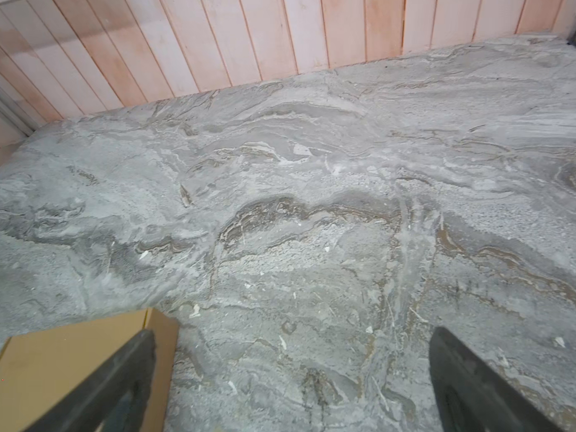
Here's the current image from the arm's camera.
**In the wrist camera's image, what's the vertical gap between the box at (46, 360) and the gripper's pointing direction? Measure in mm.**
down by 157

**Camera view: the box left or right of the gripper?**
left

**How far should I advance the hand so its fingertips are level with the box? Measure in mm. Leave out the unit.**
97

